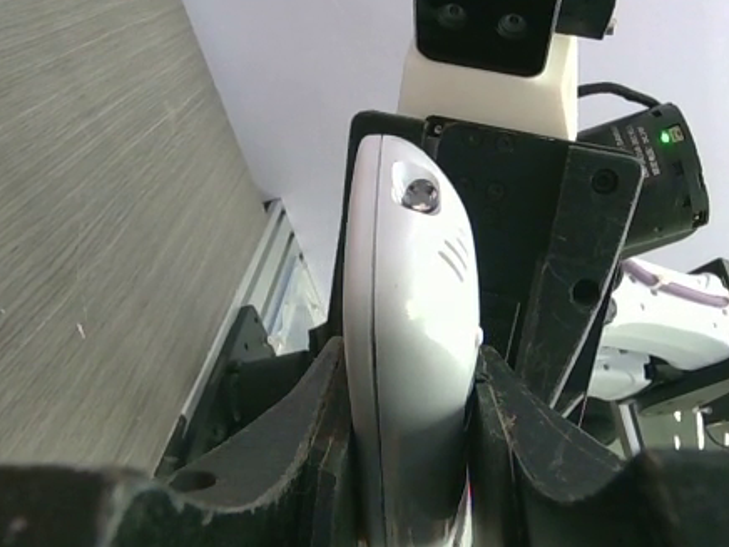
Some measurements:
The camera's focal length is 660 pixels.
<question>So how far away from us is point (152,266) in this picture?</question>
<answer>17.7 inches</answer>
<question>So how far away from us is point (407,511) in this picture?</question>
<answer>4.0 inches</answer>
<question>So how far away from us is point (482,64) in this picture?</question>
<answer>8.1 inches</answer>
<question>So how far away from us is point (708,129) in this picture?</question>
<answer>26.8 inches</answer>
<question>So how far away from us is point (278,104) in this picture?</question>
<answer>27.0 inches</answer>
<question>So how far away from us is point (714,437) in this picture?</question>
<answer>37.3 inches</answer>
